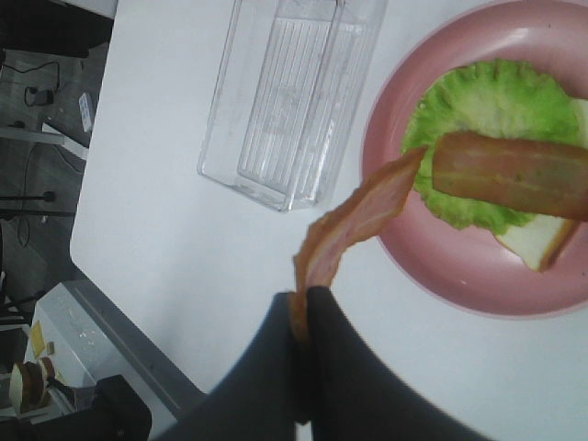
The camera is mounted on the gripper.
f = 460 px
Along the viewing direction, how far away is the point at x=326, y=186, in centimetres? Close to 42.8 cm.
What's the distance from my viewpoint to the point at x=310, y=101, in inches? Estimated at 17.2 in.
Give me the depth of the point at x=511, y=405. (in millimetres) It's roughly 318 mm from the lens.
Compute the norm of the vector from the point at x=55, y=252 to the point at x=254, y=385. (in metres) That's roughly 3.104 m.
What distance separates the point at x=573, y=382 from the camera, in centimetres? Roughly 29.6 cm from the viewpoint.
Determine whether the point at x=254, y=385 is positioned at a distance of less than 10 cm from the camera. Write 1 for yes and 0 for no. 1
